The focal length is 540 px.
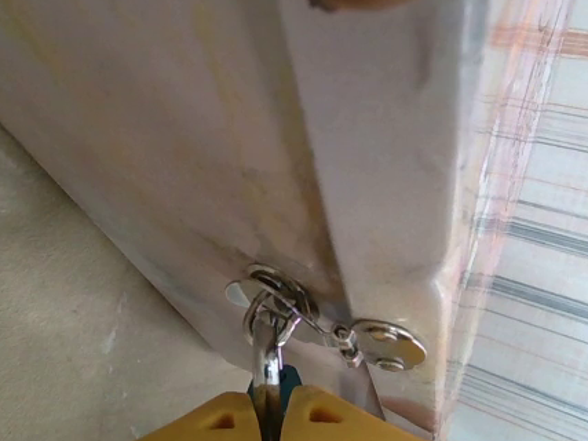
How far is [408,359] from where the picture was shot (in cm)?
9.3

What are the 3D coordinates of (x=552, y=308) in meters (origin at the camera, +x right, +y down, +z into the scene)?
(0.304, 0.103, 0.647)

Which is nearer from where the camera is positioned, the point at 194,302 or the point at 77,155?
the point at 77,155

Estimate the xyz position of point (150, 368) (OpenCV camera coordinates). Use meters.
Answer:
(-0.047, 0.049, 0.176)

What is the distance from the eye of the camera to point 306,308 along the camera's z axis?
94mm

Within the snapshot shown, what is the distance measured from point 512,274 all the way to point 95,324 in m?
0.611

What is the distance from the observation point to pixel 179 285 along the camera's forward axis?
0.136 metres

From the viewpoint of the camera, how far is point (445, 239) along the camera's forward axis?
0.063m

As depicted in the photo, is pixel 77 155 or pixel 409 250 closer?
pixel 409 250

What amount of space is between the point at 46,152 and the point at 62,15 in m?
0.048

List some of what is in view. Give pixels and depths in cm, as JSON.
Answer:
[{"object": "silvery shackle", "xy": [270, 332], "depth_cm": 9.1}]

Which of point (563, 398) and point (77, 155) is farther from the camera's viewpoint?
point (563, 398)

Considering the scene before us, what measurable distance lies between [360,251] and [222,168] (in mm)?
21

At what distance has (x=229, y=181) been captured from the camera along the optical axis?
7.4cm

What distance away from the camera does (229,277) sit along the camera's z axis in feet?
0.351

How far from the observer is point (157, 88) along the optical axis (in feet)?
0.209

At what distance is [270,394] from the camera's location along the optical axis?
8.7 cm

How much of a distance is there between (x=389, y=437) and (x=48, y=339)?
0.094 meters
